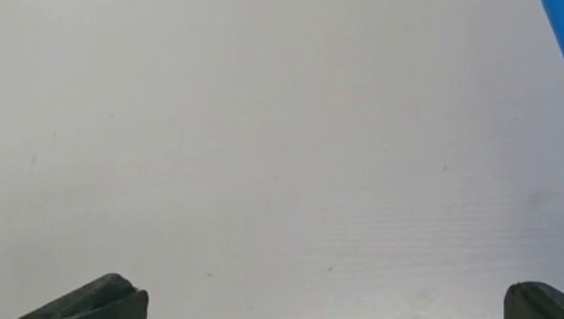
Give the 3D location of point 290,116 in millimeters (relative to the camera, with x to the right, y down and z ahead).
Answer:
(9, -36, 555)

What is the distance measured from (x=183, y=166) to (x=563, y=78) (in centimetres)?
33.0

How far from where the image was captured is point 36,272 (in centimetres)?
61.9

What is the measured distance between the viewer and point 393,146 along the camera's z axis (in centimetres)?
49.7

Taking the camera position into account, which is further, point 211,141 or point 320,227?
point 211,141

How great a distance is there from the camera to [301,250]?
19.56 inches

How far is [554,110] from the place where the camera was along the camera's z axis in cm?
44.9

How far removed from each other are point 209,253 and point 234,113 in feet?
0.429

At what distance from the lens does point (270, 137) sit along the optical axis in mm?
556

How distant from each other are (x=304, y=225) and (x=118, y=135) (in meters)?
0.237

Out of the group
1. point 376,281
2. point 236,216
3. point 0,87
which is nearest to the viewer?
point 376,281

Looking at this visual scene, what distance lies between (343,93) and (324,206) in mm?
101

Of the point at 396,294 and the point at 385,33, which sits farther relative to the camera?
the point at 385,33

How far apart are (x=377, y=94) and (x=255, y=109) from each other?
0.115 meters

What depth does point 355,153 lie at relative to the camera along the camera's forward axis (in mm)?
510

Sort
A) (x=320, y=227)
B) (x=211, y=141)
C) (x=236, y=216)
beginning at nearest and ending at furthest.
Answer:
(x=320, y=227) < (x=236, y=216) < (x=211, y=141)

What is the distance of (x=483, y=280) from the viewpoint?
1.388 feet

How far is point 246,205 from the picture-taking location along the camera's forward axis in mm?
538

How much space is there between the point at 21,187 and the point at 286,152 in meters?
0.306

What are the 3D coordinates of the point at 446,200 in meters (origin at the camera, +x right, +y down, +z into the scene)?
(0.122, 0.030, 0.459)

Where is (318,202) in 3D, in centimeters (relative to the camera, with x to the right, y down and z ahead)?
(3.0, 3.5, 50.7)

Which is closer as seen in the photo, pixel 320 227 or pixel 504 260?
pixel 504 260

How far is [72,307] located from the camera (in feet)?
0.389
